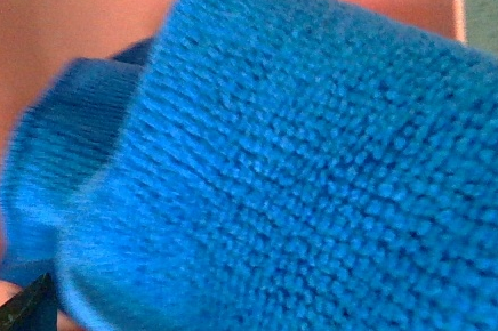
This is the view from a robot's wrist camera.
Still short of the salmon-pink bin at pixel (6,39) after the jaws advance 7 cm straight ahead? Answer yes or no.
yes
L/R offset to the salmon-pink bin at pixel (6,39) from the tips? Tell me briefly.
Roughly 11.1 cm left.
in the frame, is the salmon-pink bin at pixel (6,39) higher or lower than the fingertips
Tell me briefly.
The salmon-pink bin at pixel (6,39) is higher in the frame.
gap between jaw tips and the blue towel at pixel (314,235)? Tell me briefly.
approx 3.4 cm
